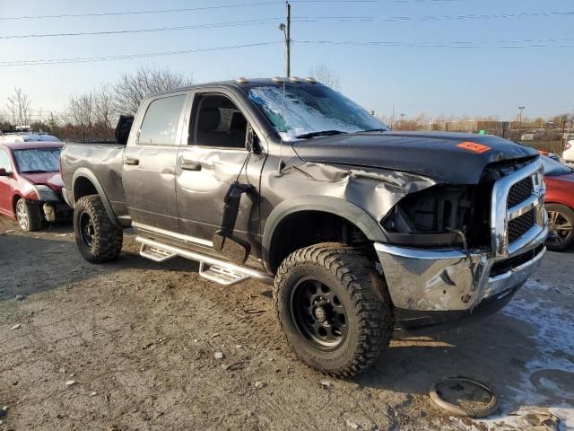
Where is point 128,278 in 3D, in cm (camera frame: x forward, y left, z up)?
(535, 188, -75)

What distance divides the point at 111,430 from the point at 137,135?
3180mm

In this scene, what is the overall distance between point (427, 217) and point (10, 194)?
27.7 ft

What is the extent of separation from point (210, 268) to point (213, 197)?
0.78m

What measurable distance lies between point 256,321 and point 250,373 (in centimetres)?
90

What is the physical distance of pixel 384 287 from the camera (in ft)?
9.56

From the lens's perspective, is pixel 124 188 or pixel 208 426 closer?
pixel 208 426

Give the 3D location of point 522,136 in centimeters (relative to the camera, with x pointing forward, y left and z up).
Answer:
(2800, -1461, 487)

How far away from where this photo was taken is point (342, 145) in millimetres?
3172

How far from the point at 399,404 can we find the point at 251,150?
6.94 feet

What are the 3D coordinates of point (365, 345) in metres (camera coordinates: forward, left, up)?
(2.87, -0.50, -0.83)

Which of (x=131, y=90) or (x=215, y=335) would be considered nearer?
(x=215, y=335)

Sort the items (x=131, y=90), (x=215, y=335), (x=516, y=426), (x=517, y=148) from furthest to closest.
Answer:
(x=131, y=90) → (x=215, y=335) → (x=517, y=148) → (x=516, y=426)

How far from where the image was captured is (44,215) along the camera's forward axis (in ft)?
27.2

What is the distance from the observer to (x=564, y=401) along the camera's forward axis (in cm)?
284

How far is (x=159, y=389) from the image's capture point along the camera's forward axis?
3.06 m

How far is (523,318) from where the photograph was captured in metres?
4.12

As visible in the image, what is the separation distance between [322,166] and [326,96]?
1.51 metres

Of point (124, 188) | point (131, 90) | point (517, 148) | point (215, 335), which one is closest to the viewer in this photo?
point (517, 148)

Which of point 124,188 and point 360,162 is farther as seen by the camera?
point 124,188

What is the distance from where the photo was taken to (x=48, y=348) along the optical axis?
3.65 m

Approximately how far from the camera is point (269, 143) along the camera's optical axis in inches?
138

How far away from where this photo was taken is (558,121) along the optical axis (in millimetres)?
34281
